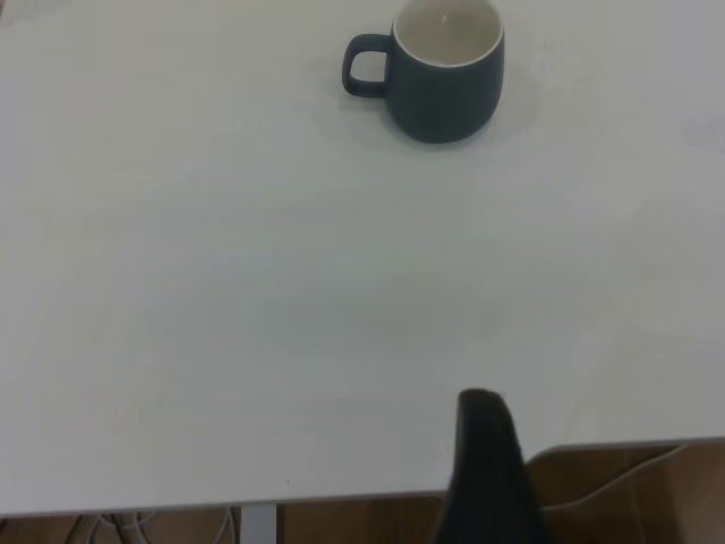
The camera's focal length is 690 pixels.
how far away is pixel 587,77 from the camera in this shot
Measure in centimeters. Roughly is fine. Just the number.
58
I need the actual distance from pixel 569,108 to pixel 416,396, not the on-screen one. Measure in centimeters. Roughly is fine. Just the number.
28
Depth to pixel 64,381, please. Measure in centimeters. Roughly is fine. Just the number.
48
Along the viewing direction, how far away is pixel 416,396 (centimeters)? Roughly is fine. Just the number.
47
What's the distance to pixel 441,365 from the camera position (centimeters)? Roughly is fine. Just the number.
48
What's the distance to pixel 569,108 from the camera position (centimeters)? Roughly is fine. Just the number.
57
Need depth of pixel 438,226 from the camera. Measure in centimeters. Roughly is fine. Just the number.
52
